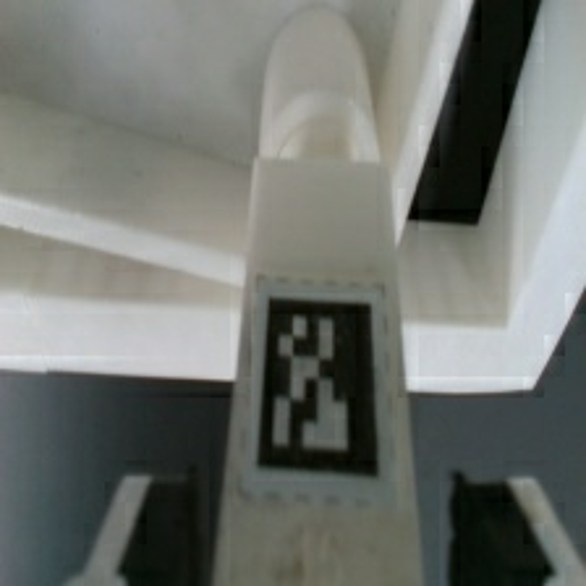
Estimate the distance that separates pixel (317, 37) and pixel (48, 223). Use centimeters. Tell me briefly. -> Just about 8.1 cm.
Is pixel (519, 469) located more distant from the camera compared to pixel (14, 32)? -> yes
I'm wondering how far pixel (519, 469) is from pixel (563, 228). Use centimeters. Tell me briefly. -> Somewhere around 13.4 cm.
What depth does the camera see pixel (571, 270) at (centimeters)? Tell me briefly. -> Looks like 12.7 cm.
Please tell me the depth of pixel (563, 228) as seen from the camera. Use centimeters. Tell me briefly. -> Pixel (563, 228) sits about 12.0 cm away.
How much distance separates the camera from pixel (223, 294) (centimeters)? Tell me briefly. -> That's 13.1 cm.
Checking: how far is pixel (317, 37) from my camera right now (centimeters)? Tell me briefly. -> The camera is 11.3 cm from pixel (317, 37).
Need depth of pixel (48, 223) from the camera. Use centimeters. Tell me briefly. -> Its depth is about 11.7 cm.
